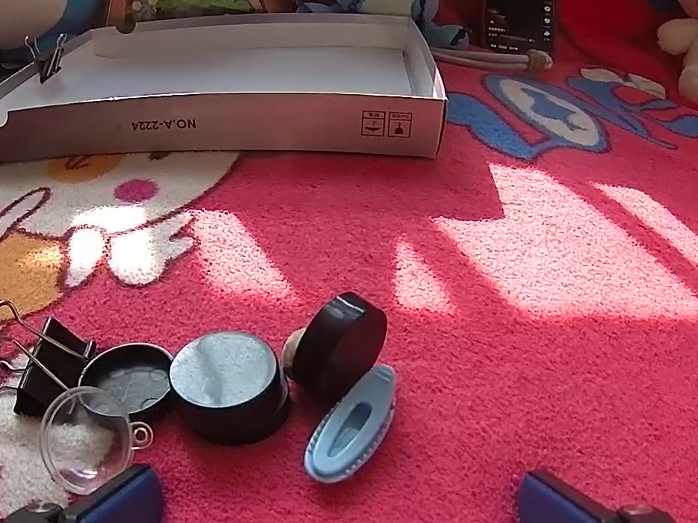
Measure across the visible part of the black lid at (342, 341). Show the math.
True span ≈ 3.1 cm
Edges: (310, 390), (369, 302)
Span in the image = √((369 - 310)² + (390 - 302)²) = 106 px
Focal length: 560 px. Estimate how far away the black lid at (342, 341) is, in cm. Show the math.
Depth = focal length · true span / span in the image = 560 · 3.1 / 106 = 16.4 cm
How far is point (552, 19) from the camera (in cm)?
46.9
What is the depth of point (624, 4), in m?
0.458
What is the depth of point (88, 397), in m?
0.163
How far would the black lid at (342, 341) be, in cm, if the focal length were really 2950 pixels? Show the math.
Depth = focal length · true span / span in the image = 2950 · 3.1 / 106 = 86.3 cm
